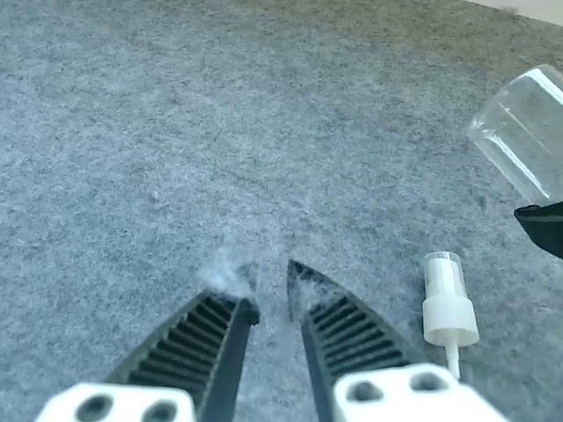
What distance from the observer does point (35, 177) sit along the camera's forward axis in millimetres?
235

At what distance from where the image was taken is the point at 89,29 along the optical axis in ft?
1.07

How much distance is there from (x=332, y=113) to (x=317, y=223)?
9.2 cm

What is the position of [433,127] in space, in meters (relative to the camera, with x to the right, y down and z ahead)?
(0.101, -0.055, 0.267)

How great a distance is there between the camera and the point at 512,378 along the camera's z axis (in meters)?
0.17

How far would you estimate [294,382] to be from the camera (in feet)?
0.57

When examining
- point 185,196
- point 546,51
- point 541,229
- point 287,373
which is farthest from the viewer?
point 546,51

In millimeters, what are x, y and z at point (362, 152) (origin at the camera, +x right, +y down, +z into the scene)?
(52, -37, 253)

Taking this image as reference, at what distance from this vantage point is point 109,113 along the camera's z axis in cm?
26.9

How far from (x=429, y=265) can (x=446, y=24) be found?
0.803 ft

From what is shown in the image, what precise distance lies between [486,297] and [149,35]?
30.7 centimetres

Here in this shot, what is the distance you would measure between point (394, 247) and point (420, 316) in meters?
0.04

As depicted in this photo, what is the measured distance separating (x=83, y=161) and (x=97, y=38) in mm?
135

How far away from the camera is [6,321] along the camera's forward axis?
18.5 cm

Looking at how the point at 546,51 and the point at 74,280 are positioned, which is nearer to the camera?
the point at 74,280

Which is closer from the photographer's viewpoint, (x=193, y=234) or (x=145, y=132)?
(x=193, y=234)

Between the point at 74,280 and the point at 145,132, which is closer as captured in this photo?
the point at 74,280

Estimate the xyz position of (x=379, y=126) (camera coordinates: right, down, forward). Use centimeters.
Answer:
(6.6, -5.6, 26.7)

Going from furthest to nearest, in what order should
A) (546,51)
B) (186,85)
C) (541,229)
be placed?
(546,51) → (186,85) → (541,229)

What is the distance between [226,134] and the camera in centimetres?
26.0

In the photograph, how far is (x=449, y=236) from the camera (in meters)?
0.22

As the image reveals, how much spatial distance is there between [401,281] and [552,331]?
7.2 cm

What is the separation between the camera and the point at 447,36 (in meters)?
0.33
